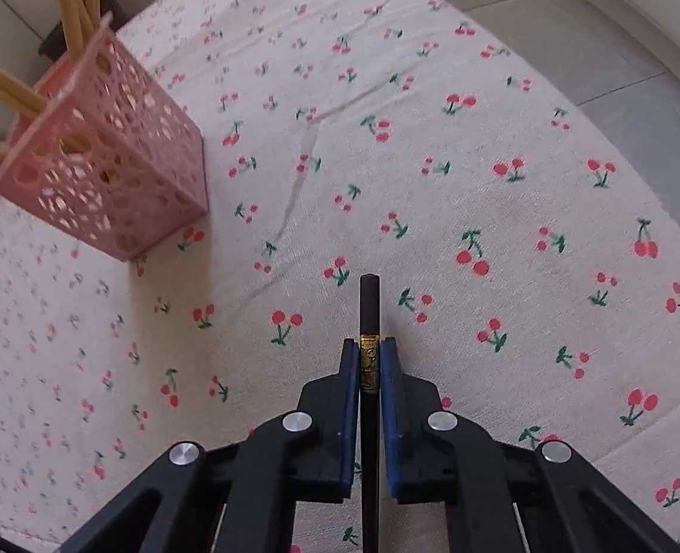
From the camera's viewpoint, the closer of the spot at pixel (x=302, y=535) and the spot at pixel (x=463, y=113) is the spot at pixel (x=302, y=535).
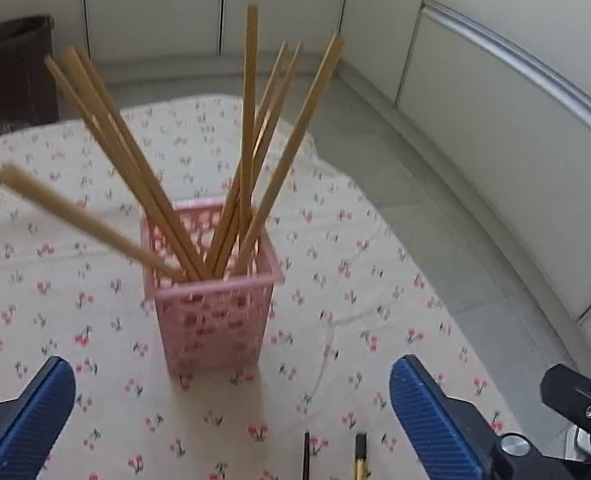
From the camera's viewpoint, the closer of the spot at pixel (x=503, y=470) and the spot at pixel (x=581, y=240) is the spot at pixel (x=503, y=470).
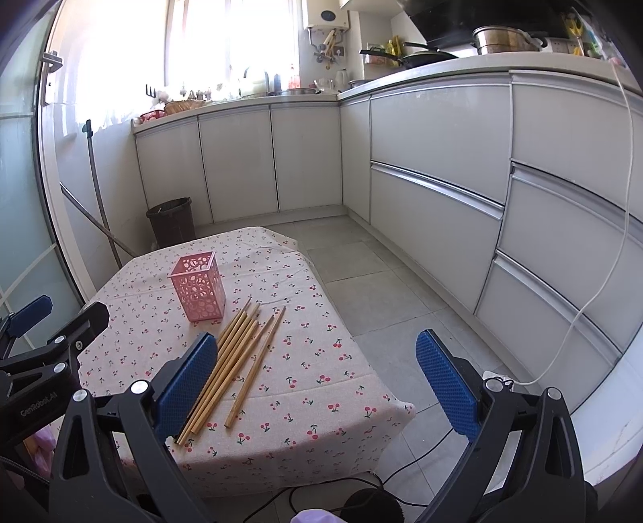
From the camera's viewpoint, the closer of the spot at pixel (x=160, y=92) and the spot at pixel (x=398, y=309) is the spot at pixel (x=398, y=309).
